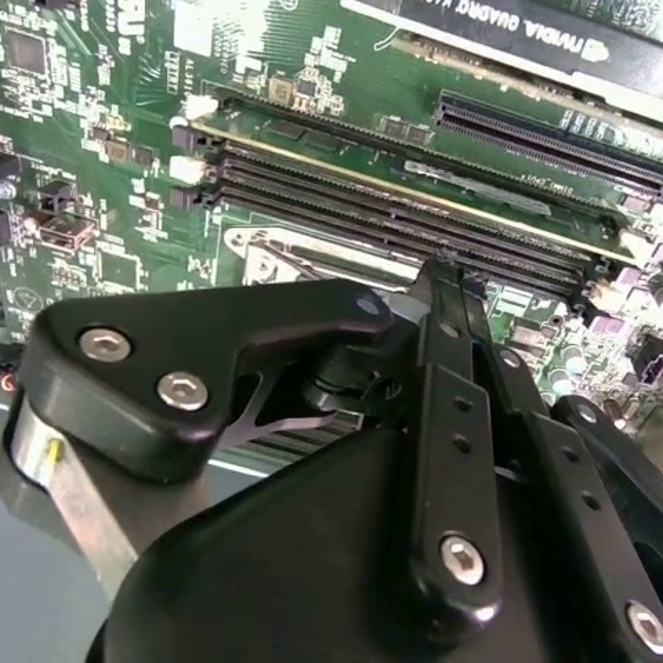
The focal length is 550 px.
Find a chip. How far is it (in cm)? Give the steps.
Position in the image: (25, 49)
Endpoints: (8, 52), (44, 52)
Span in the image = 44 - 8 = 36 px
Real span ≈ 1.2 cm
Depth = focal length × real span / span in the image = 550 × 1.2 / 36 = 18.3 cm
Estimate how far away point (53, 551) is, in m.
0.214
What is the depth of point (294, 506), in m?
0.069
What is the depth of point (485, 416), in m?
0.091
